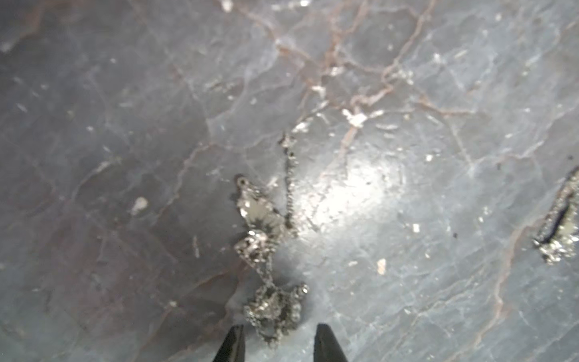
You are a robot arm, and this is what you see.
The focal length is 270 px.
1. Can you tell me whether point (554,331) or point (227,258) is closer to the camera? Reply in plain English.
Closer: point (227,258)
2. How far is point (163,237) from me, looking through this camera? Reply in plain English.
8.2 cm.
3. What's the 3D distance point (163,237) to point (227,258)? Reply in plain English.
Around 2.1 cm.
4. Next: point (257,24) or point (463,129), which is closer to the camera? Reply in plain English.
Should be point (257,24).
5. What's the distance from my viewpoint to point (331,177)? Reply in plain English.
9.1 cm from the camera.
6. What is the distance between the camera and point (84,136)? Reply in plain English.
Around 7.0 cm.
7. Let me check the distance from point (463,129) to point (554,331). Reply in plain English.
Looks like 13.1 cm.
